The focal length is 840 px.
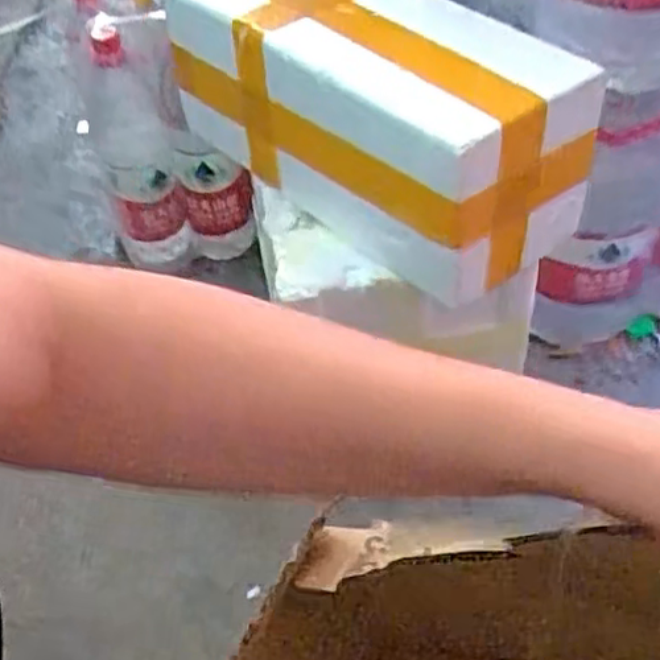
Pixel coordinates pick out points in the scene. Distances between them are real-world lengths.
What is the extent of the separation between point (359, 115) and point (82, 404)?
0.419m

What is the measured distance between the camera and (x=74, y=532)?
0.782m

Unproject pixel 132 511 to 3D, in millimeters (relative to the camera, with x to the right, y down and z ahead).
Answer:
(-188, 172, 789)

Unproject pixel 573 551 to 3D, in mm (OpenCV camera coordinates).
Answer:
(114, 104, 389)

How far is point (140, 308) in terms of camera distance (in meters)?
0.355

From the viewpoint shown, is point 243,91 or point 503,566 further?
point 243,91

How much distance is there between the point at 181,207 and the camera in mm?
1141

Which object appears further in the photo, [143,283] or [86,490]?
[86,490]

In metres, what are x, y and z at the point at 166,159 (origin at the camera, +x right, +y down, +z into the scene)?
(-0.208, -0.218, 1.083)

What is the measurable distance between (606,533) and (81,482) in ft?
1.764

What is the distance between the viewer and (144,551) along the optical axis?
0.783 m

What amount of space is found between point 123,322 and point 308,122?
0.441 metres

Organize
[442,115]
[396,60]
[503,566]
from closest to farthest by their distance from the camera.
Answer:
1. [503,566]
2. [442,115]
3. [396,60]

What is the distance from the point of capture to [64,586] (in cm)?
76.2

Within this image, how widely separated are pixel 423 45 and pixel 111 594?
1.832 ft

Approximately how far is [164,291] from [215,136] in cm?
59.5

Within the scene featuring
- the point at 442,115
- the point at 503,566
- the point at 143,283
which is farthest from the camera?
the point at 442,115

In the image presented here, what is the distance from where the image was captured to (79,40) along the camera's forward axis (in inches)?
39.16

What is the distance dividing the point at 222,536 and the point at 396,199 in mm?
351

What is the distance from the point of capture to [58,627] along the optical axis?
0.746 m

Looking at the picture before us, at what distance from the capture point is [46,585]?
761 mm

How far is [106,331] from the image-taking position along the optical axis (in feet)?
1.133

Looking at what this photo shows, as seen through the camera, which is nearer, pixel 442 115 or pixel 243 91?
pixel 442 115
